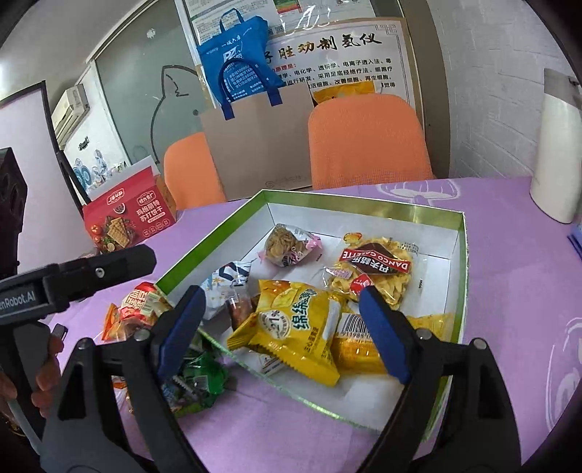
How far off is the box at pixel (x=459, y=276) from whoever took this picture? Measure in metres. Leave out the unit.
0.141
